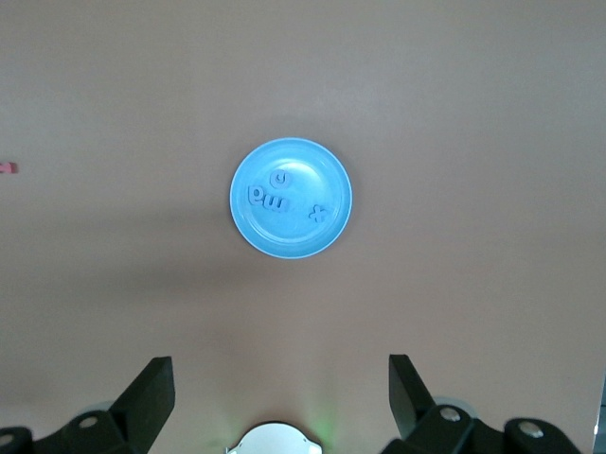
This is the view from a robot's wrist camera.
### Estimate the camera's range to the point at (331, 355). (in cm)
About 68.8 cm from the camera.

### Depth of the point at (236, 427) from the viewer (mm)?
It's roughly 711 mm from the lens.

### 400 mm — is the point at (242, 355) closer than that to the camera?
Nope

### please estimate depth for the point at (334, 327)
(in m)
Depth: 0.676 m.

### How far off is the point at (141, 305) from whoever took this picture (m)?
Its depth is about 0.645 m.

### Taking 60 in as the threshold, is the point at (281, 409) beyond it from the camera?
Nope

